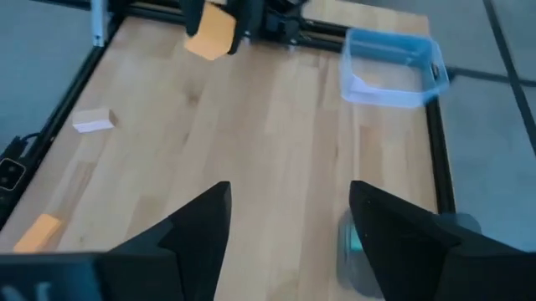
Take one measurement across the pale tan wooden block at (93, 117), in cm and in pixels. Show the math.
True size ≈ 3.7 cm
Opposite edges: (92, 110), (95, 129)
Apparent size = √((95 − 92)² + (129 − 110)²) = 19 px
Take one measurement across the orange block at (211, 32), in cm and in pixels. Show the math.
True size ≈ 2.7 cm
Opposite edges: (199, 26), (231, 42)
Apparent size = √((231 − 199)² + (42 − 26)²) = 36 px
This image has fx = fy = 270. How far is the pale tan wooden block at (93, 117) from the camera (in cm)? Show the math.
Depth = focal length × true size ÷ apparent size = 270 × 3.7 ÷ 19 = 52.6 cm
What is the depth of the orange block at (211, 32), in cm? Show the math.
Depth = focal length × true size ÷ apparent size = 270 × 2.7 ÷ 36 = 20.2 cm
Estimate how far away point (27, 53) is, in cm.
160.4
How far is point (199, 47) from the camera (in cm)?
22.1
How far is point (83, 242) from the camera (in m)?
0.426
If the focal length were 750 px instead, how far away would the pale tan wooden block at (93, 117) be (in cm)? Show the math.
Depth = focal length × true size ÷ apparent size = 750 × 3.7 ÷ 19 = 146.1 cm
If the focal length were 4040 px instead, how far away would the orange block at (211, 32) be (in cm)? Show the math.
Depth = focal length × true size ÷ apparent size = 4040 × 2.7 ÷ 36 = 303.0 cm
